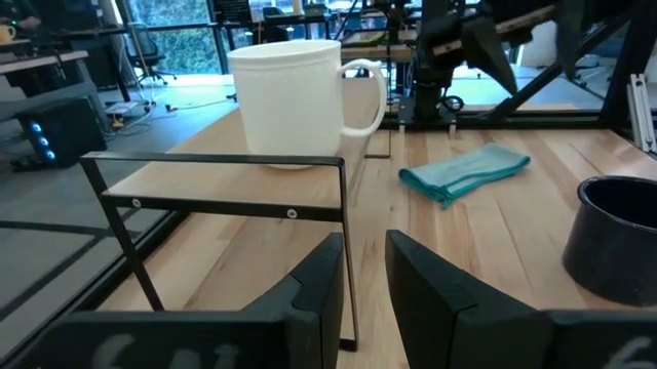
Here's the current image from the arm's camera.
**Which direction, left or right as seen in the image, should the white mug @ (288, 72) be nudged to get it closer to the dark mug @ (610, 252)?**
right

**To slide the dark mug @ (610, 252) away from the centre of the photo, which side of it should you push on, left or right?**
left

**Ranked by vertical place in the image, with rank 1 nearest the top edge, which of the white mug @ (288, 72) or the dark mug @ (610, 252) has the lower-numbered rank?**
the white mug

